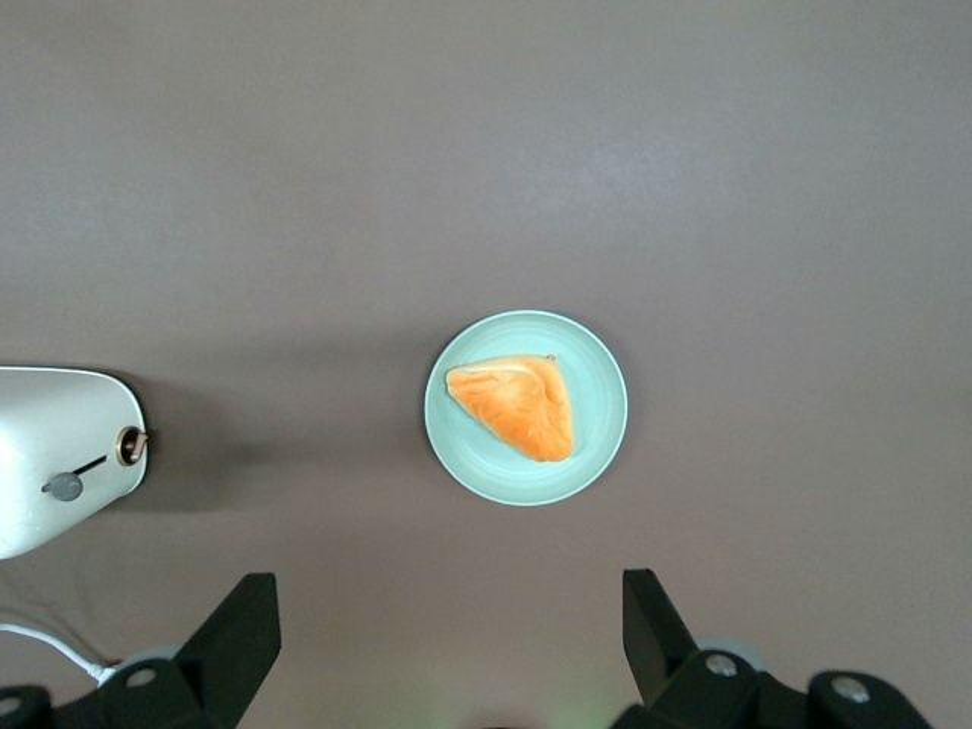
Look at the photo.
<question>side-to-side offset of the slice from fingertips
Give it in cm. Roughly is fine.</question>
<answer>3 centimetres to the right.</answer>
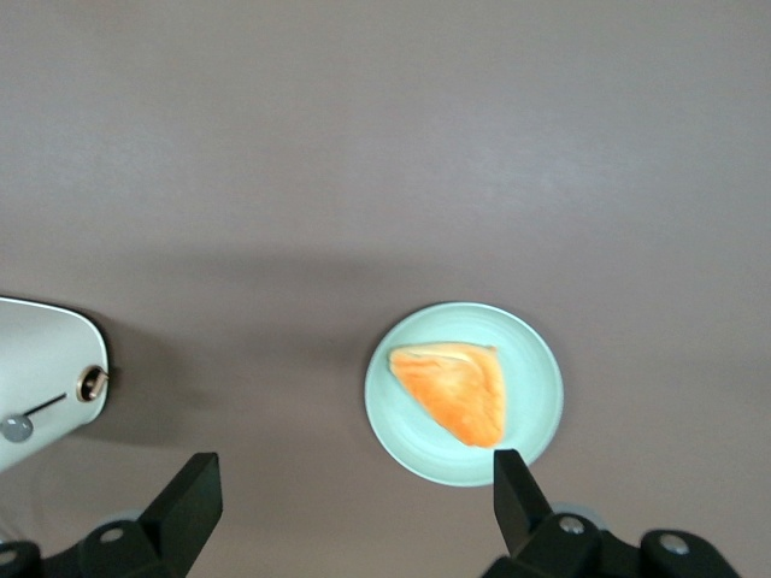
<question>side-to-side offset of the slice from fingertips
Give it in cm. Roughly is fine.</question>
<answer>7 centimetres to the right.</answer>
